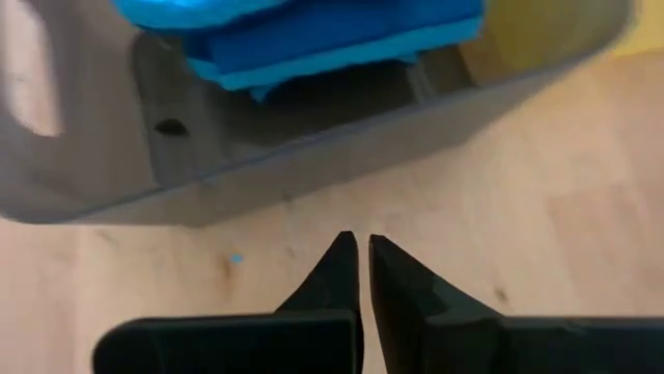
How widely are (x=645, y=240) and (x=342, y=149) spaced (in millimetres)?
155

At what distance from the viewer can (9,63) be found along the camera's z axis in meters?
0.189

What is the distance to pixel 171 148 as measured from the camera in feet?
0.578

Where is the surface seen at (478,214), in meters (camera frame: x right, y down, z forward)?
(0.072, 0.012, 0.166)

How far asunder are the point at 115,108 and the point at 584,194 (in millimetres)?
248

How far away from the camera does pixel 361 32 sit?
0.425ft

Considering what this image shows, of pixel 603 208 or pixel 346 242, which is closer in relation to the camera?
pixel 346 242

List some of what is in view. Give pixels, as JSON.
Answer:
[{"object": "bin wall", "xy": [260, 172]}]

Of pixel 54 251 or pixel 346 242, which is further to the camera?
pixel 54 251

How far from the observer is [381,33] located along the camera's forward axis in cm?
13.0

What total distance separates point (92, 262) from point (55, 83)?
0.103 metres

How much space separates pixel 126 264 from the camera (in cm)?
16.4

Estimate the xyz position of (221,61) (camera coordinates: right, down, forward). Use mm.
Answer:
(-44, -50, 130)

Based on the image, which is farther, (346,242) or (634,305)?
(634,305)

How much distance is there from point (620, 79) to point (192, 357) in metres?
0.239

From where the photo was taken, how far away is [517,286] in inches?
6.24

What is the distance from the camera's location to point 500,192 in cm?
16.8

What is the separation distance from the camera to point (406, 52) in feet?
0.455
